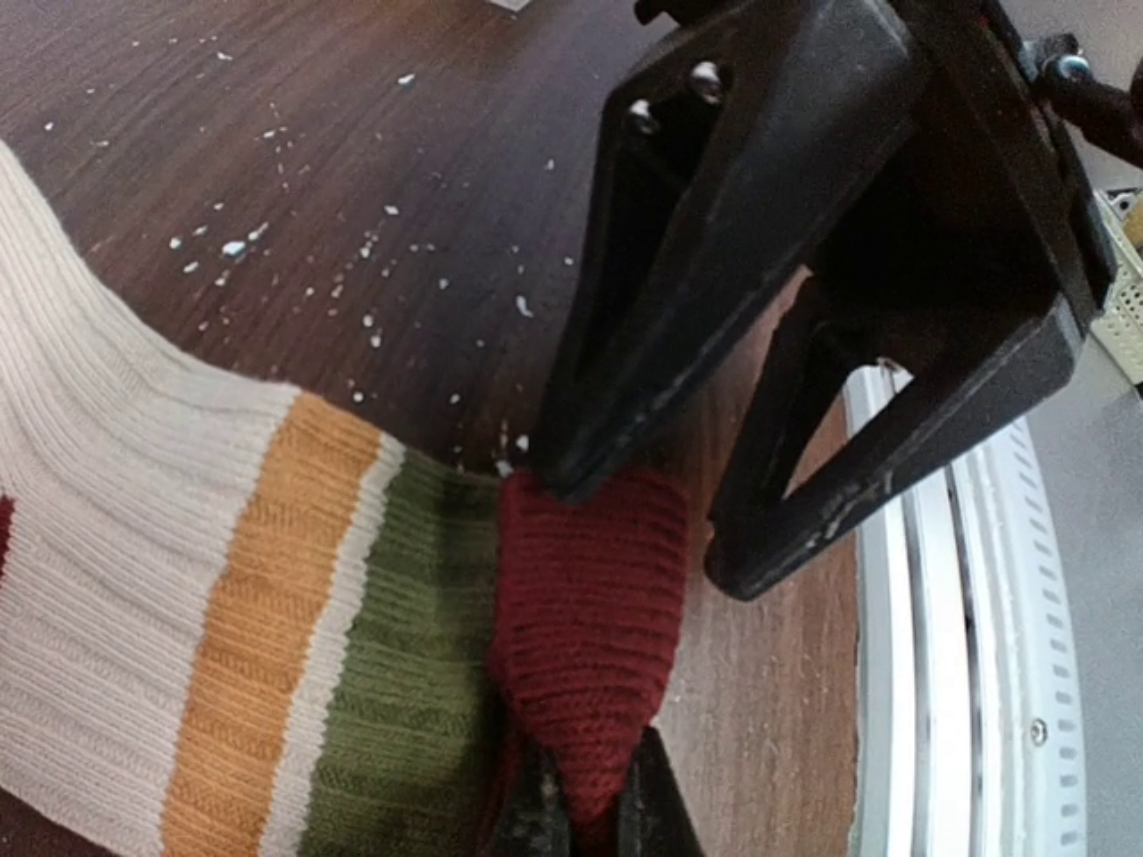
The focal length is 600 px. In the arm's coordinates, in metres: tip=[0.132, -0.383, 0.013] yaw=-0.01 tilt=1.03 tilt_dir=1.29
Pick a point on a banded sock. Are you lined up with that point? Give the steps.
Banded sock: at (593, 572)
Spot straight below the gripper: (593, 752)
Offset right in the image ≈ -0.007 m
Offset up in the image ≈ 0.028 m
Image right, in the arm's axes = (cos(yaw), sin(yaw)) = (cos(-0.01), sin(-0.01)) = (1.000, -0.010)
Image up, in the arm's axes = (-sin(yaw), cos(yaw)) = (0.010, 1.000)
Move = offset right * image right + offset up * image up = -0.007 * (1.000, -0.010) + 0.028 * (0.010, 1.000) = (-0.007, 0.028) m
New position = tip + move = (0.132, -0.383) + (-0.007, 0.028) = (0.125, -0.355) m
Distance to move = sqrt((-0.007)^2 + 0.028^2) = 0.029 m
Lined up (within 0.02 m)? 0.029 >= 0.02, so no
